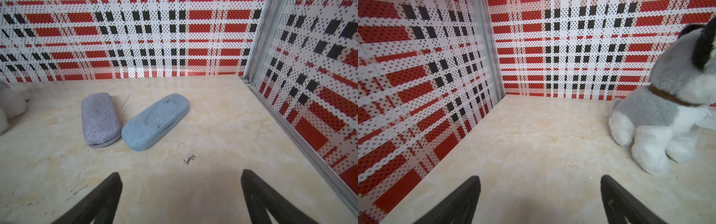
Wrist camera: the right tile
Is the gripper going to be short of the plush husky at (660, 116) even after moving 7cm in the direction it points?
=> yep
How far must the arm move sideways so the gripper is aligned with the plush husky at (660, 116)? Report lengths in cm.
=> right by 21.3cm
